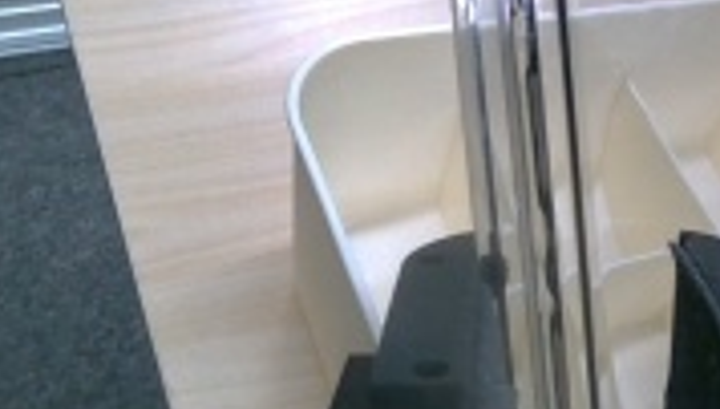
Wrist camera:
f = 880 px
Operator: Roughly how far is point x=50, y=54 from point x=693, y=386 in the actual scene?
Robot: Point x=693, y=386 lies at a distance from point x=50, y=54 of about 117.2 cm.
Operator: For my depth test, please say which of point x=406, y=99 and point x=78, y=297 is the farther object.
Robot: Between point x=406, y=99 and point x=78, y=297, the object deeper in the scene is point x=78, y=297.
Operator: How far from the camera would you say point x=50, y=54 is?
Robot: In camera coordinates, point x=50, y=54 has a depth of 116.4 cm.
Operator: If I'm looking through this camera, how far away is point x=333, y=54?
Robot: The photo places point x=333, y=54 at a depth of 22.6 cm.
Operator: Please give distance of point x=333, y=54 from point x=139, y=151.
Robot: In the real scene, point x=333, y=54 and point x=139, y=151 are separated by 9.7 cm, point to point.
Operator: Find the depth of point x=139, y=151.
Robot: The camera sees point x=139, y=151 at a depth of 29.6 cm.
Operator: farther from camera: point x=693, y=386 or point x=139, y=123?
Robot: Measured from the camera, the farther of point x=693, y=386 and point x=139, y=123 is point x=139, y=123.
